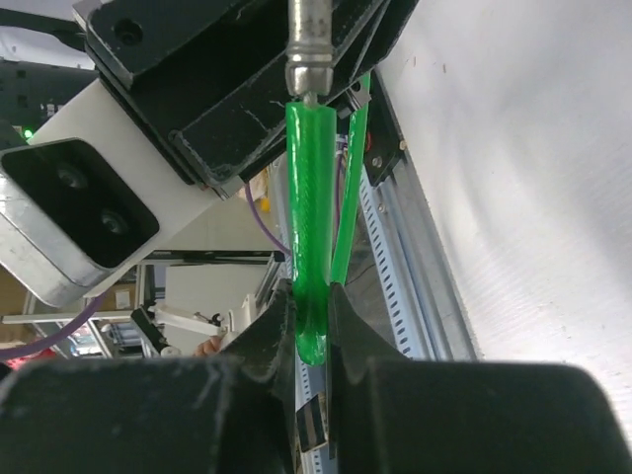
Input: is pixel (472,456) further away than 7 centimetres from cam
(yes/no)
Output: No
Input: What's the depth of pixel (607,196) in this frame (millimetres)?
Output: 224 millimetres
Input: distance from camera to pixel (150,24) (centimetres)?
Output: 11.6 centimetres
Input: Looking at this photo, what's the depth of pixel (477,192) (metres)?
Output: 0.322 metres
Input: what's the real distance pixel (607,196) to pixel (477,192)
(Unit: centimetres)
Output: 10.6 centimetres
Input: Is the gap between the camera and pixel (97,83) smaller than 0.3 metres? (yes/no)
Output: Yes
